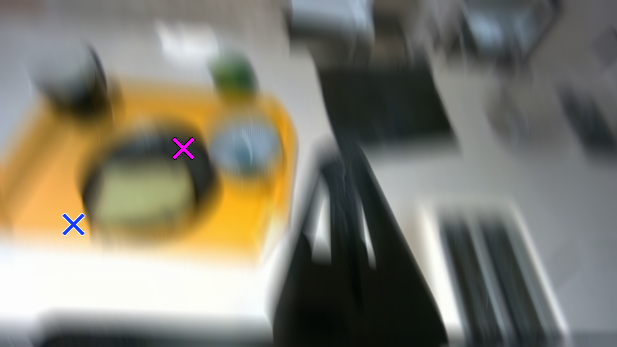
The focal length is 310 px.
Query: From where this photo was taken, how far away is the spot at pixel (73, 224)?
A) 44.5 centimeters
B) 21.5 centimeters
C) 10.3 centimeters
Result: A)
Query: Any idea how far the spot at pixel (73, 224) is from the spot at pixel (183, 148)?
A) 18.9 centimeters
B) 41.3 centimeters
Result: A)
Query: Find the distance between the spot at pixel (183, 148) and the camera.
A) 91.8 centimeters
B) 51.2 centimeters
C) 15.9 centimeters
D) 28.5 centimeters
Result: B)
